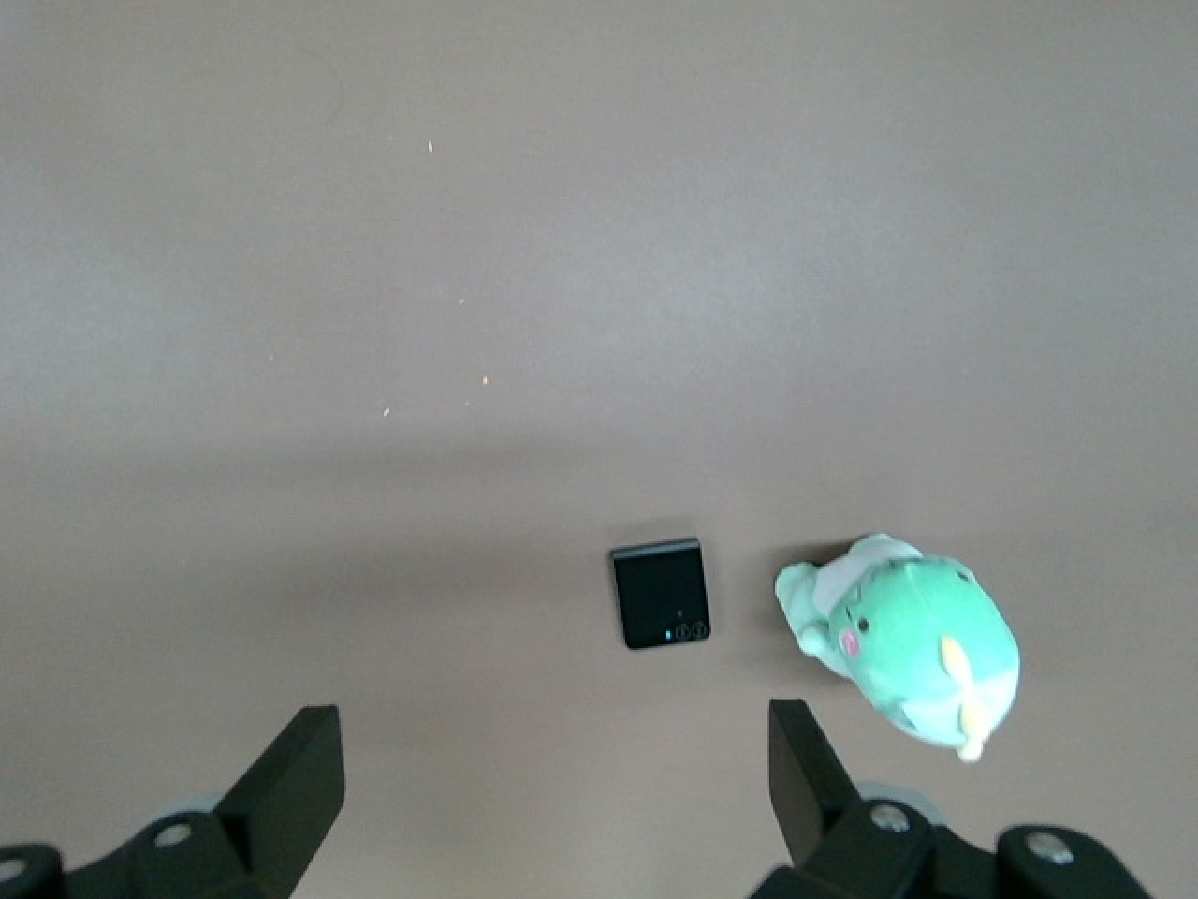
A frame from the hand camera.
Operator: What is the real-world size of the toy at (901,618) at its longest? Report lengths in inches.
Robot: 6.0 in
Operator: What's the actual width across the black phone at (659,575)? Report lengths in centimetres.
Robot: 6.9 cm
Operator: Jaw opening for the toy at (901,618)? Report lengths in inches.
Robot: 3.8 in
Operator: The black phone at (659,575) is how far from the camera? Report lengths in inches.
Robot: 22.7 in
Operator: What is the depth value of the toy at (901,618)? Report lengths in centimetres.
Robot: 41.8 cm
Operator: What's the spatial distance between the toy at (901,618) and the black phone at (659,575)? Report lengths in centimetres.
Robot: 20.5 cm
